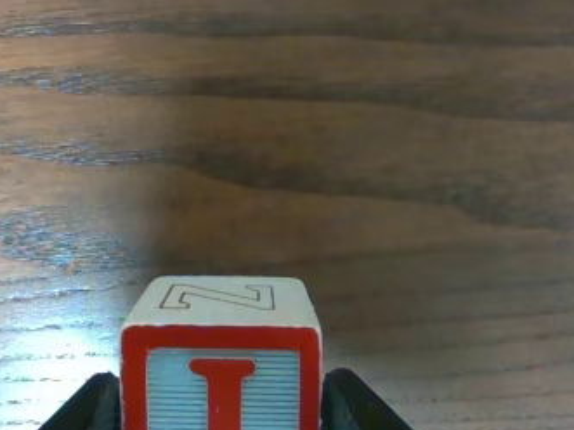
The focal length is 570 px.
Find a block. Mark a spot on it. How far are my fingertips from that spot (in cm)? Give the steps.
Where the fingertips would meet: at (213, 415), depth ~ 9.5 cm
Block: at (222, 332), depth ~ 8.1 cm
Ahead = object depth - fingertip depth = 8.1 - 9.5 = -1.4 cm
Right of the fingertips ~ 0.1 cm
Down from the fingertips ~ -1.7 cm
Distance = sqrt(ahead**2 + right**2 + down**2) = sqrt((-1.4)**2 + 0.1**2 + (-1.7)**2) = 2.2 cm
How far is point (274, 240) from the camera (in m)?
0.11
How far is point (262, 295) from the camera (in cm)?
9.7
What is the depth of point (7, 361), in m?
0.12
